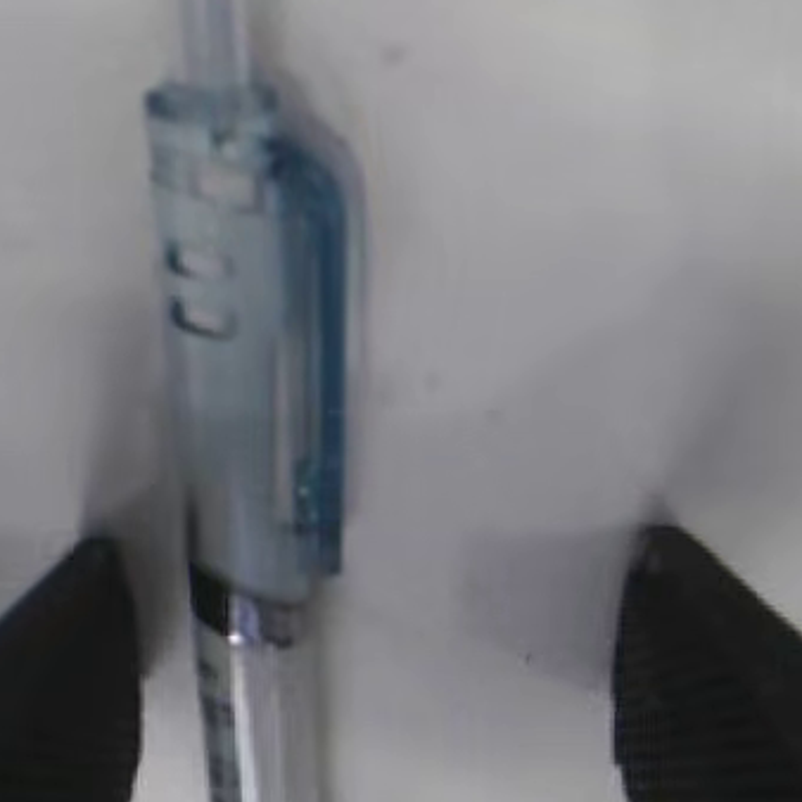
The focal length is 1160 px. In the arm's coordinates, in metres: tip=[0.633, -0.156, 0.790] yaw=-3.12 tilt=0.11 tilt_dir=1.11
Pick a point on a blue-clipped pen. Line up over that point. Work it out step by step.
Blue-clipped pen: at (247, 516)
Spot straight below the gripper: (371, 569)
Gap right in the image ≈ -0.011 m
Gap up in the image ≈ 0.014 m
Image right, in the arm's axes = (cos(yaw), sin(yaw)) = (cos(-3.12), sin(-3.12)) = (-1.000, -0.022)
Image up, in the arm's axes = (-sin(yaw), cos(yaw)) = (0.022, -1.000)
Move = gap right × image right + gap up × image up = -0.011 × (-1.000, -0.022) + 0.014 × (0.022, -1.000) = (0.011, -0.014) m
New position = tip + move = (0.633, -0.156) + (0.011, -0.014) = (0.644, -0.170) m
Length of the move = √(0.011² + (-0.014)²) = 0.018 m
Lined up before the move (within 0.02 m)? 0.018 < 0.02, so yes
